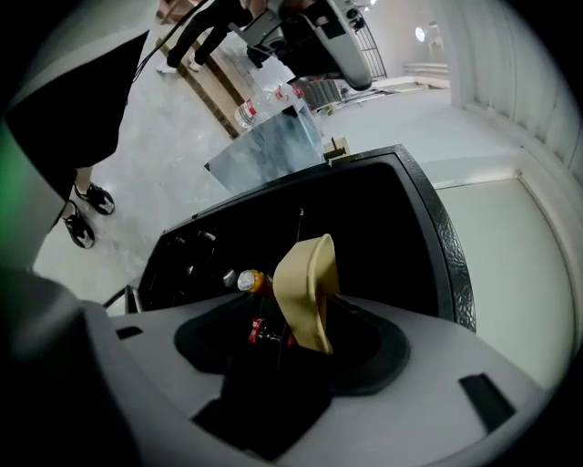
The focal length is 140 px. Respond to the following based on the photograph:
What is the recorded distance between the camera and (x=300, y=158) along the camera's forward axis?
2.601ft

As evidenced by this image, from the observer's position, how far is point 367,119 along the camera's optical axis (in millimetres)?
1252

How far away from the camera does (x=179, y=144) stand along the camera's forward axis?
736 mm

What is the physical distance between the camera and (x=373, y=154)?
159 millimetres

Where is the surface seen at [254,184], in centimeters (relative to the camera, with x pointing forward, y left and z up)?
(101.2, 28.4, 34.8)

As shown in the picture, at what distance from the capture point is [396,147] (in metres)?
0.146

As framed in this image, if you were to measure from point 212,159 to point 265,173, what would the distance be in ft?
1.360

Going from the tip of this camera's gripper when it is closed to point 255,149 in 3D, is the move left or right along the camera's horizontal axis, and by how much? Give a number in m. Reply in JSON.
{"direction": "left", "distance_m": 0.219}

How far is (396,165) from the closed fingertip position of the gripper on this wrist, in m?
0.189

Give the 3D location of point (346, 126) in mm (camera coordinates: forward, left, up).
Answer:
(1352, -659, 1237)

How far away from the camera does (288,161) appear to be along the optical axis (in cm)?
82.5

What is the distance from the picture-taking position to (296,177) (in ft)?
0.707

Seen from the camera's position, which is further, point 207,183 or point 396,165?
point 207,183

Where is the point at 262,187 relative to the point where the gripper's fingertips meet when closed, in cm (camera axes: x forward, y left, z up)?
(14.7, 4.8, 13.4)

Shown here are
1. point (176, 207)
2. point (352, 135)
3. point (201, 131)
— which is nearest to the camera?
point (176, 207)

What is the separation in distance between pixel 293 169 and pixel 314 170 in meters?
0.730

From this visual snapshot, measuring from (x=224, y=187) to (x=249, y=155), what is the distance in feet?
1.311

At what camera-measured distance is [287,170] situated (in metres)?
0.874

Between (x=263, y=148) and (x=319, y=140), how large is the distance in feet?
1.757

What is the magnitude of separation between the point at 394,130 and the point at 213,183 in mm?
1629

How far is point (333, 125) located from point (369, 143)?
35.00 inches

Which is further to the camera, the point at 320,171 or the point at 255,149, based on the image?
the point at 255,149

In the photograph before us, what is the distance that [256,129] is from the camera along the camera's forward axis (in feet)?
2.209

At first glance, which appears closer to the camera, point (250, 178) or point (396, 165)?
point (396, 165)

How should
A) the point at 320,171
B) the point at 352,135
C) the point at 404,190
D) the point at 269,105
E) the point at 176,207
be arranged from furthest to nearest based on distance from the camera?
the point at 352,135 → the point at 269,105 → the point at 176,207 → the point at 320,171 → the point at 404,190

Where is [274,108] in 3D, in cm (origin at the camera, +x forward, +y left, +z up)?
(101.6, 15.4, 110.6)
